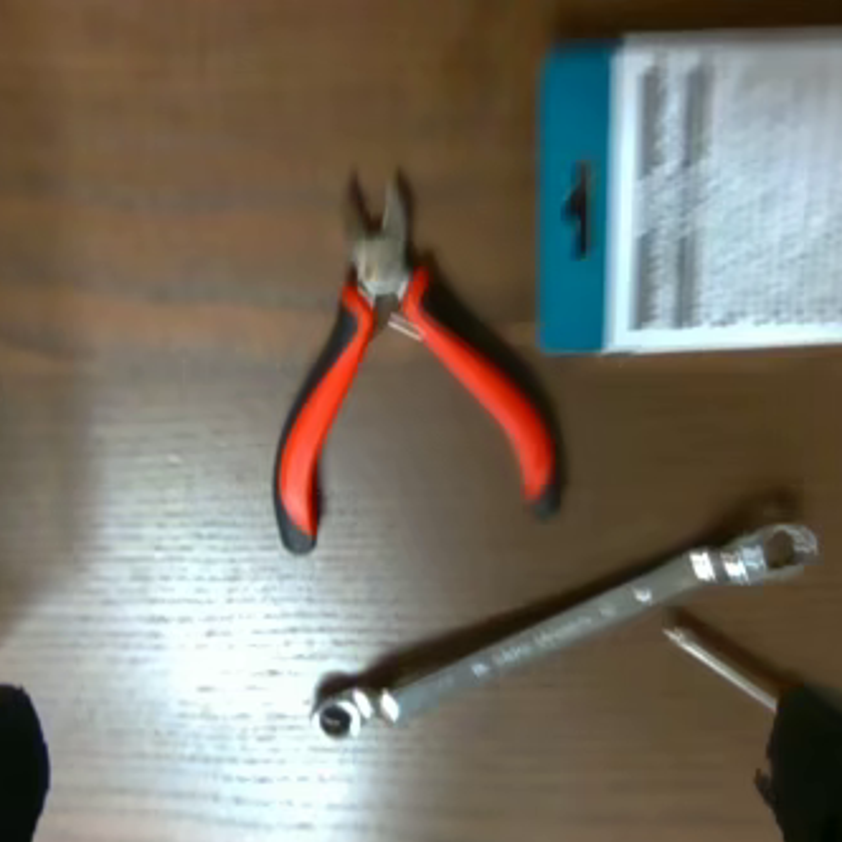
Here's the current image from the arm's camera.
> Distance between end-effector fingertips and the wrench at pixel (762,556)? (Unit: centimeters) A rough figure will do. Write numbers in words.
Twenty centimetres.
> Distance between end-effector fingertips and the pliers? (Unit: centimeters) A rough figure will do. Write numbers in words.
Sixteen centimetres.
